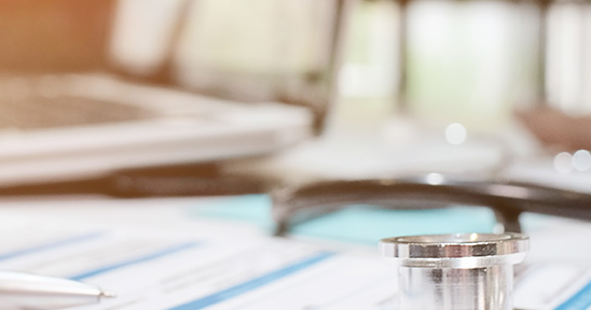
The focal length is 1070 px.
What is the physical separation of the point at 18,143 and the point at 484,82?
17.2ft

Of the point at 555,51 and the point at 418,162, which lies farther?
the point at 555,51

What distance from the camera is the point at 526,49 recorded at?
5.74 m

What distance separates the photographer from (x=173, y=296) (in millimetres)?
394

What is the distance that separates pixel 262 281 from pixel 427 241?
0.13m

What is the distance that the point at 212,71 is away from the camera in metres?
0.98

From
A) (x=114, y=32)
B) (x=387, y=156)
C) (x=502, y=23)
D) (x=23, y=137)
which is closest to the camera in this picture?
(x=23, y=137)

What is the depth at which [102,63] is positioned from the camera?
363cm

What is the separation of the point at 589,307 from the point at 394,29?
202 inches

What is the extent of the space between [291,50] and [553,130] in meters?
0.31

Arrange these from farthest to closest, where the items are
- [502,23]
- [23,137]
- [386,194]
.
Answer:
[502,23] > [23,137] > [386,194]

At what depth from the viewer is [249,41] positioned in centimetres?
91

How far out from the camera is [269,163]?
877 mm

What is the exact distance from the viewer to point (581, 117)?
3.28 feet

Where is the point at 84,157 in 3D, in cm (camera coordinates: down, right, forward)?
(0, -14, 70)

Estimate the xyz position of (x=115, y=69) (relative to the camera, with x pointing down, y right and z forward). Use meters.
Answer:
(-0.10, -0.22, 1.30)

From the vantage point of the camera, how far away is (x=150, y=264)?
1.51 ft

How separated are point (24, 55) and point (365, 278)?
3.96m

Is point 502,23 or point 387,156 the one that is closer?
point 387,156

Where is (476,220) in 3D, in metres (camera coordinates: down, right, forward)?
(0.04, 0.10, 0.61)

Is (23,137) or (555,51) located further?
(555,51)

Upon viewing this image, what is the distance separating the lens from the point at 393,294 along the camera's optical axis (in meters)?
0.41

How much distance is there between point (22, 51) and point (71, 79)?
2.78 m
